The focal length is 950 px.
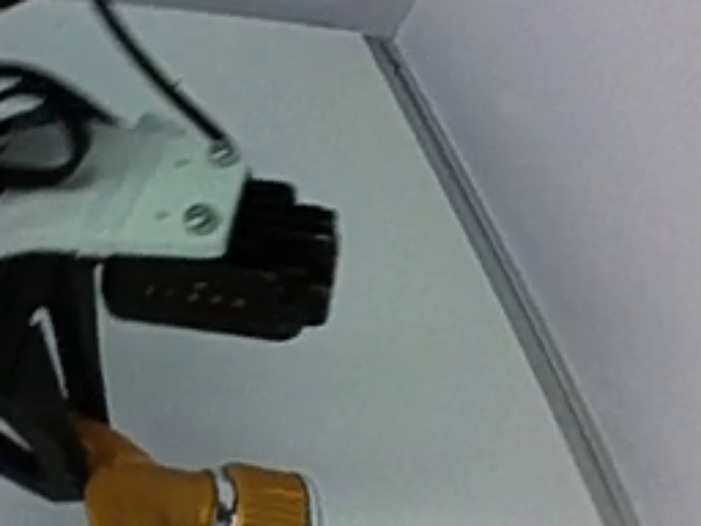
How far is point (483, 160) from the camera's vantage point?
2.478ft

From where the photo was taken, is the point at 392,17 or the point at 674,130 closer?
the point at 674,130

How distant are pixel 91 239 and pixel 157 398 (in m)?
0.304

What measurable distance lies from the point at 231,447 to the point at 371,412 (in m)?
0.095

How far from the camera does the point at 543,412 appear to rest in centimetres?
60.9

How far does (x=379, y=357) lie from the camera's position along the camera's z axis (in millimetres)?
578

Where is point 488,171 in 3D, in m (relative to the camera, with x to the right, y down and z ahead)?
(0.111, -0.073, 0.751)

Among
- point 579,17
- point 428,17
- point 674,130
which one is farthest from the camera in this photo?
point 428,17

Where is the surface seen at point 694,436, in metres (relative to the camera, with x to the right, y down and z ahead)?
(0.222, 0.111, 0.576)

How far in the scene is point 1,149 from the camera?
226mm

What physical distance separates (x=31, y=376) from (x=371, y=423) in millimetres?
333

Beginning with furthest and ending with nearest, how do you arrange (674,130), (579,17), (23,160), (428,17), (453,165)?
1. (428,17)
2. (453,165)
3. (579,17)
4. (674,130)
5. (23,160)

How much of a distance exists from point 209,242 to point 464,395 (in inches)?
16.23

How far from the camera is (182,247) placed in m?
0.200

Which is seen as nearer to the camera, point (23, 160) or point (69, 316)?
point (23, 160)

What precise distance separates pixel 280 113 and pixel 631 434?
33.9 cm

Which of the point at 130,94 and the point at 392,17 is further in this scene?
the point at 392,17

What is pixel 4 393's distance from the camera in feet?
0.728

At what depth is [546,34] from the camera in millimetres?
693

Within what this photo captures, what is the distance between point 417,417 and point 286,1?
0.402m

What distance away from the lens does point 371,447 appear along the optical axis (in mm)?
532

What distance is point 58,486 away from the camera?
0.273 metres

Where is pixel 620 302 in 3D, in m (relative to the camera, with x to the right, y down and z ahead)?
(0.186, 0.028, 0.634)
